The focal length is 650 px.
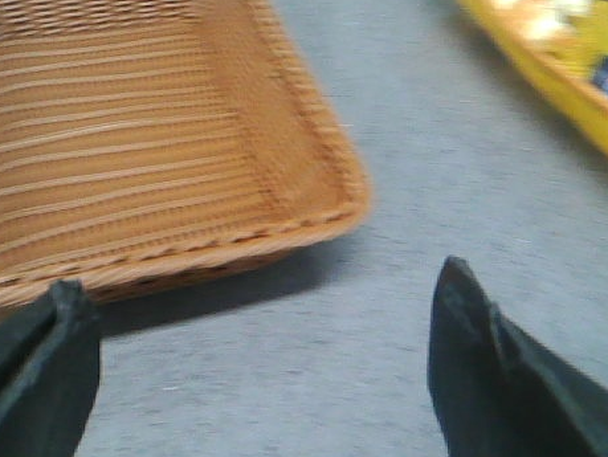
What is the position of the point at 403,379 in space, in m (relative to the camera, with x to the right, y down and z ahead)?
(0.052, 0.078, 0.348)

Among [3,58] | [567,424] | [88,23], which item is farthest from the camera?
[88,23]

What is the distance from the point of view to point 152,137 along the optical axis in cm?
44.0

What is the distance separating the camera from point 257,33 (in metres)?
0.455

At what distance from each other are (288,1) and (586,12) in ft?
0.941

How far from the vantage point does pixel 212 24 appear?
1.699 feet

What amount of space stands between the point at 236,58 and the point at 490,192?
20.6cm

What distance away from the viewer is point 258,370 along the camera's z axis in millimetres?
342

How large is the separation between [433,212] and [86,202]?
223 millimetres

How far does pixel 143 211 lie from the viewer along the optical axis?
0.393 m

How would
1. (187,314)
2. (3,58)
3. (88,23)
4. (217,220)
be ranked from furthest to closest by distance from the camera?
(88,23), (3,58), (217,220), (187,314)

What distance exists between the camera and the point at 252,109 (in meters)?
0.443

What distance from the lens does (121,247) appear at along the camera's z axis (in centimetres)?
37.2

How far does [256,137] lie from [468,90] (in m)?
0.204

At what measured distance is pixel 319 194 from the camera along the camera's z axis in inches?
14.61

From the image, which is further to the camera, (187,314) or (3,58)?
(3,58)

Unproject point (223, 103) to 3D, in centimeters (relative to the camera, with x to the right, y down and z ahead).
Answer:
(-6.0, -9.2, 47.3)

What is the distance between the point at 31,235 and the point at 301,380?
0.176m

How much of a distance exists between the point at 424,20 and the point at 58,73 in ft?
1.108

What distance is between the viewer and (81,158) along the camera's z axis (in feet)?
1.379

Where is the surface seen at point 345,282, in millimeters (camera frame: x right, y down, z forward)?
(24, 32, 386)

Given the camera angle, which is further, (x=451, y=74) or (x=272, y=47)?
(x=451, y=74)

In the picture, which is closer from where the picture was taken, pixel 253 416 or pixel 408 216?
pixel 253 416
